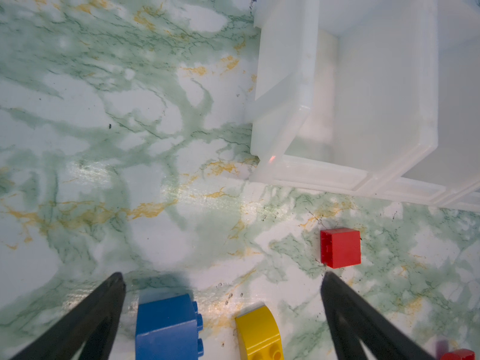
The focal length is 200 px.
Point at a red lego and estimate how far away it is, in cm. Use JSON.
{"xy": [340, 240], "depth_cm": 20.4}
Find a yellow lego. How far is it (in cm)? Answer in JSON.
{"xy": [258, 331], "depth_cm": 17.0}
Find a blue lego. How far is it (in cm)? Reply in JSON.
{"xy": [170, 321], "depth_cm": 13.4}
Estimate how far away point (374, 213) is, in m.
0.243
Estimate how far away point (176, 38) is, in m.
0.175
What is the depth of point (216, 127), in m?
0.182
